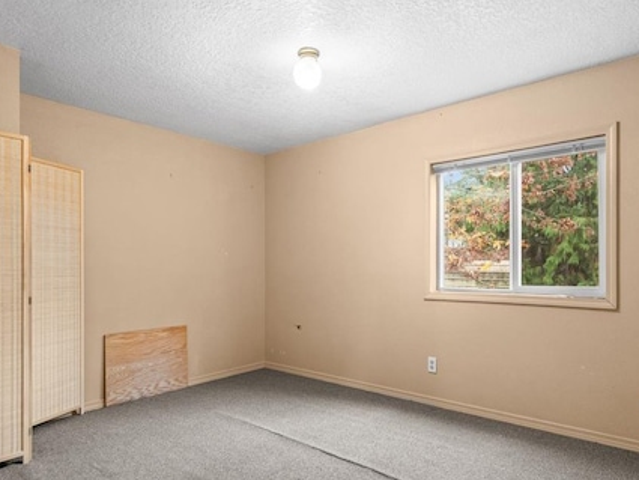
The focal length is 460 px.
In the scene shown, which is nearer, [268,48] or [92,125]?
[268,48]

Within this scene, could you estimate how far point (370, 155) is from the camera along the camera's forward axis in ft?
13.7

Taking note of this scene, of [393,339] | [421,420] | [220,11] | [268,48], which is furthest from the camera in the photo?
[393,339]

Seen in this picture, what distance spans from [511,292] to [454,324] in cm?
49

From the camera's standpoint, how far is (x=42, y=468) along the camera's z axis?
262 centimetres

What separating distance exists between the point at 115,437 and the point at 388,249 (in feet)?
8.02

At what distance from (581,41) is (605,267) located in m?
1.39

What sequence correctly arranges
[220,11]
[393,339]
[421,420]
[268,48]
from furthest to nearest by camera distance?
1. [393,339]
2. [421,420]
3. [268,48]
4. [220,11]

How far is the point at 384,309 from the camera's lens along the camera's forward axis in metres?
4.03

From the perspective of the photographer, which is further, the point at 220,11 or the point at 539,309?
the point at 539,309

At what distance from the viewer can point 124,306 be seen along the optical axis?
3.99 metres

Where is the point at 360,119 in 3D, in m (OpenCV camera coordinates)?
(0.36, -1.04, 3.97)

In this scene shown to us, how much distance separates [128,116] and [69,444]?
98.5 inches

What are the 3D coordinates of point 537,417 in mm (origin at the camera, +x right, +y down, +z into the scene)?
(1466, 1188, 3084)

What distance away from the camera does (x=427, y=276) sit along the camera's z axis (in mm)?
3717

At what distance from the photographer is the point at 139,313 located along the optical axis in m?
4.09

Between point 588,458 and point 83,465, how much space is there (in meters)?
2.84

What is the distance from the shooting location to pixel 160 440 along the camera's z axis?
119 inches

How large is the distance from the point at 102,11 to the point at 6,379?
1.99m

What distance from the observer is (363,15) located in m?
2.26

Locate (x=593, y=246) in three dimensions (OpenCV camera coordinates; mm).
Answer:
(1802, 38, 2974)

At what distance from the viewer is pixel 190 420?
3.39m

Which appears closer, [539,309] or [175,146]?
[539,309]
